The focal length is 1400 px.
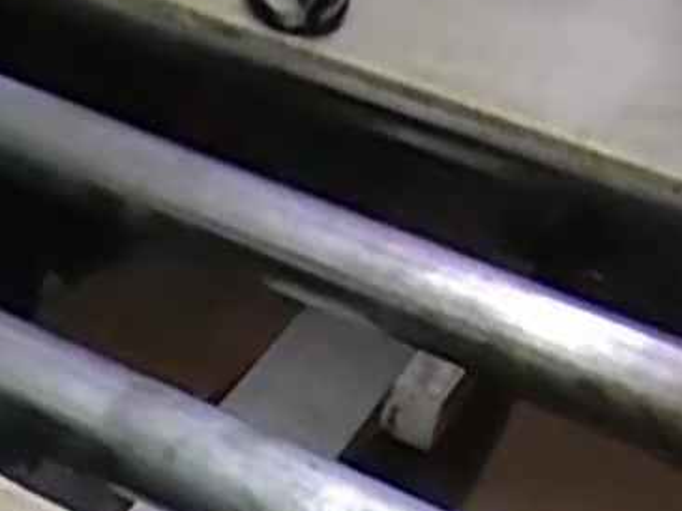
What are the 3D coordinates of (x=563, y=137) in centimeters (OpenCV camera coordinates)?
(11.2, -6.0, 73.4)

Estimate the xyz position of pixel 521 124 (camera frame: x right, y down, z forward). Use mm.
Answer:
(93, -67, 742)

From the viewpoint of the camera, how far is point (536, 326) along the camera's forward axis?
0.643 metres

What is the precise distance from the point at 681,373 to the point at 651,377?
0.013 meters

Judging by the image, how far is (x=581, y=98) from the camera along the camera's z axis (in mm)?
770

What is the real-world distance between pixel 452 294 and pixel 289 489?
154 mm

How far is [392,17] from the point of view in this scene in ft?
2.805

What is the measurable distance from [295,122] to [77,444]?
344 millimetres

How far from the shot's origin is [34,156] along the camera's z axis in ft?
2.343

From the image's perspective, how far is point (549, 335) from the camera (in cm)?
64.1

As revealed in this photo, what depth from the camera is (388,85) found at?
0.767 metres

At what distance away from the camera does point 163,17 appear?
2.685 ft

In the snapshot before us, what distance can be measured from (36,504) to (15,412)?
0.085m

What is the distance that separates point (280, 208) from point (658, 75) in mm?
230

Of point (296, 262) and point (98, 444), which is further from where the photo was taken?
point (296, 262)

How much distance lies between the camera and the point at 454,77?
0.758 metres

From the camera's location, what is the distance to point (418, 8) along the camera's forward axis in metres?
0.843

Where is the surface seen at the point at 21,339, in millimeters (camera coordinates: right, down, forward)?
(-136, 36, 590)

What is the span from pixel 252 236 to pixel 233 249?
0.017 metres
